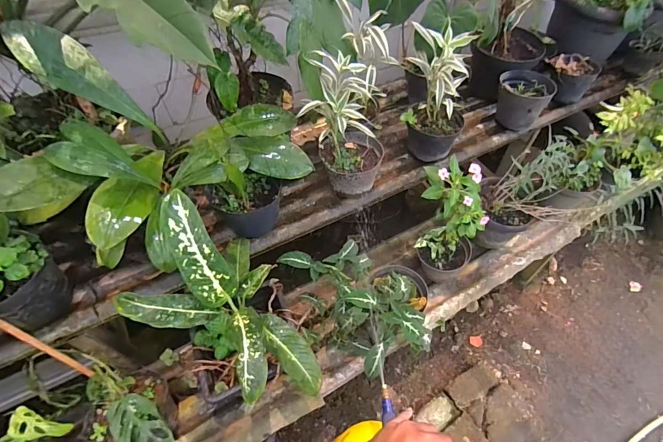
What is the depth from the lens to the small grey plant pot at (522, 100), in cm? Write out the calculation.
Opposite edges: (498, 91), (556, 91)
Real size parallel to the image plane ≈ 21.0 cm
Size in the image = 556 - 498 = 58 px
Focal length ≈ 340 px
Distance from the camera = focal length × real size / size in the image = 340 × 21.0 / 58 = 123.1 cm
